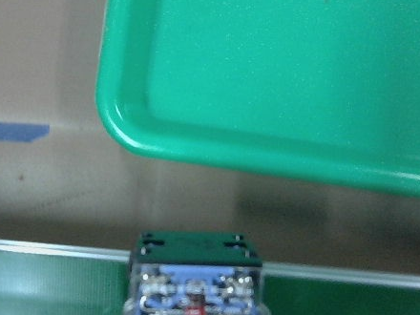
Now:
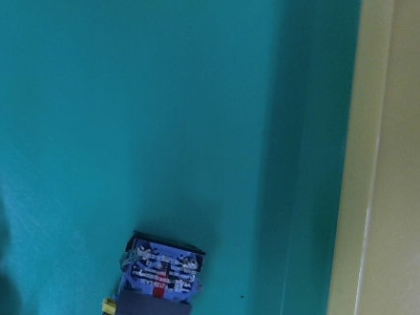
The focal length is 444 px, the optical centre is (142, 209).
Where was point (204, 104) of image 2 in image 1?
out of view
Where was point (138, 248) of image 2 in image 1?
moved
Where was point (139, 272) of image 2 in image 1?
moved
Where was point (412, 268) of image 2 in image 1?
out of view
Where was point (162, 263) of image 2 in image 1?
moved
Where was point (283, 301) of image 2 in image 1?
out of view
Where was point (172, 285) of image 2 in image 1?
moved
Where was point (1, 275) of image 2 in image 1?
out of view
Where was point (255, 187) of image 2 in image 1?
out of view
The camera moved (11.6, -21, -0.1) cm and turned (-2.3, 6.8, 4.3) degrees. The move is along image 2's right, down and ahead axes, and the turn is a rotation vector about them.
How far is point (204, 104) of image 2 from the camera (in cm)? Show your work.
Same point in image 1: out of view, so can't triangulate
Estimated depth ~ 21.7 cm
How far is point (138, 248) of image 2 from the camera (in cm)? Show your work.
Same point in image 1: it moved, so can't triangulate
Estimated depth ~ 19.4 cm
